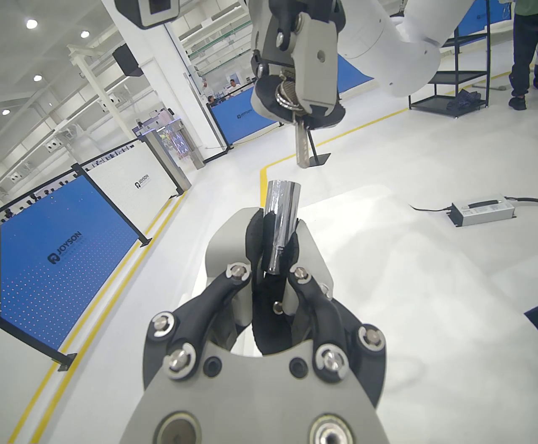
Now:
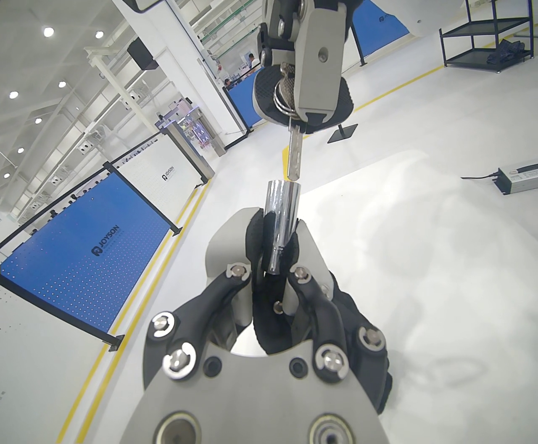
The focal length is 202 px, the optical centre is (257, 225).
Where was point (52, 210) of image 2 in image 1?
[7, 209]
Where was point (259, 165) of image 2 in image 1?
[237, 181]
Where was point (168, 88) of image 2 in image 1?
[150, 96]
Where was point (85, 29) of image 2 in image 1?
[70, 27]
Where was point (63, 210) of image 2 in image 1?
[20, 210]
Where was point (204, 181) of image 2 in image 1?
[179, 193]
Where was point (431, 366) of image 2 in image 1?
[392, 383]
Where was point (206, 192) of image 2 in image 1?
[180, 204]
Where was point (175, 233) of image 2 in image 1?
[143, 244]
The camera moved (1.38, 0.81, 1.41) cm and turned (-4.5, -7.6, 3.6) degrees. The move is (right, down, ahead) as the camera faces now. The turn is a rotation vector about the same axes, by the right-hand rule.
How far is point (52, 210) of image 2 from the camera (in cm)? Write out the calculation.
In image 1: (7, 209)
Lens distortion: too large to triangulate
Estimated depth ≈ 165.8 cm
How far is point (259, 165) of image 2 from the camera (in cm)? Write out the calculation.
In image 1: (237, 181)
Lens distortion: small
With the camera's turn undone = (237, 181) rotated by (4.5, 7.6, -3.6) degrees = (260, 165)
Shift in x = 260 − 259 = 1 px, too small to triangulate
Estimated depth ≈ 301.4 cm
